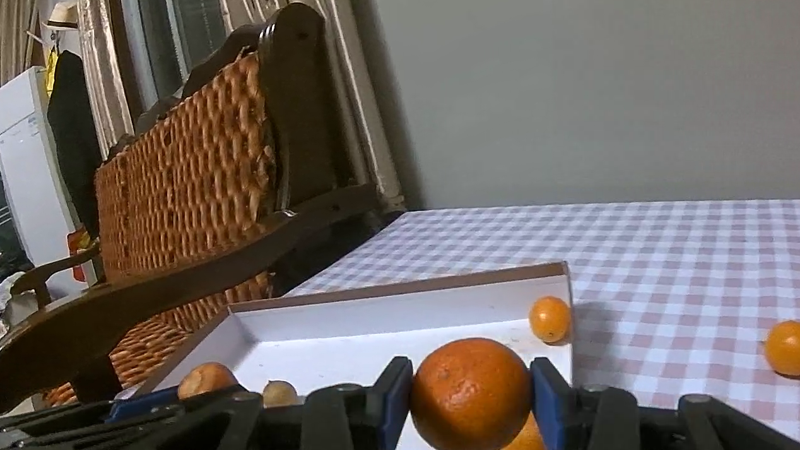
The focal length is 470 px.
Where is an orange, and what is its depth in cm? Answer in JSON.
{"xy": [470, 399], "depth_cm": 12.0}
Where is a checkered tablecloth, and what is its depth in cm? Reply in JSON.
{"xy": [704, 257], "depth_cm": 39.0}
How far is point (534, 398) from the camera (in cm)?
12.7
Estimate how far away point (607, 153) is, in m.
0.601
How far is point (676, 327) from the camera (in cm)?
31.0
